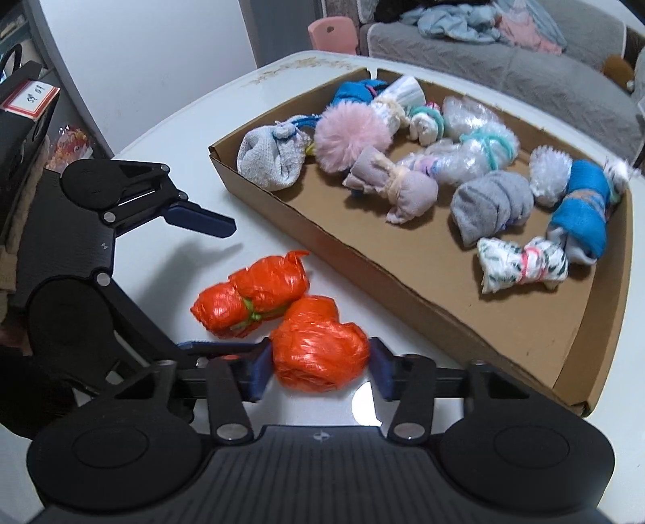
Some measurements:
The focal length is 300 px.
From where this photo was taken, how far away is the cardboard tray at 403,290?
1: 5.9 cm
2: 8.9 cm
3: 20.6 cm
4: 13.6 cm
4
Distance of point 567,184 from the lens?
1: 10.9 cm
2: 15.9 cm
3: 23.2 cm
2
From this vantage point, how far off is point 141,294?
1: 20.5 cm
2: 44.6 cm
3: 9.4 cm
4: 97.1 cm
1
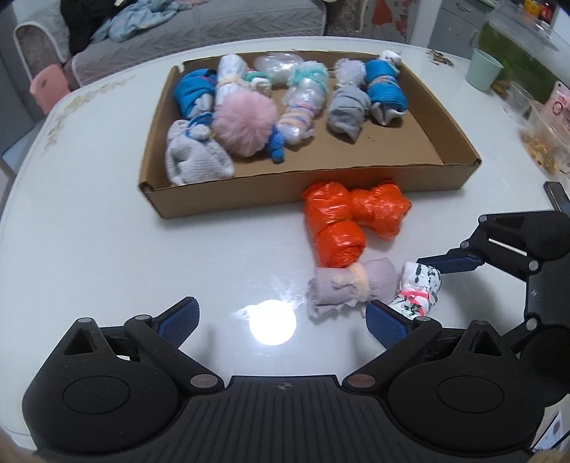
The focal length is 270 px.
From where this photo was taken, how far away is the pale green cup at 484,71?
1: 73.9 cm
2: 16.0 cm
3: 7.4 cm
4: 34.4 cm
4
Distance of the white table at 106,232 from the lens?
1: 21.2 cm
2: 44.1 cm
1
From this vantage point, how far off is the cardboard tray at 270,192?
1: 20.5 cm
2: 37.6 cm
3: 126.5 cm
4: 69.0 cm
1
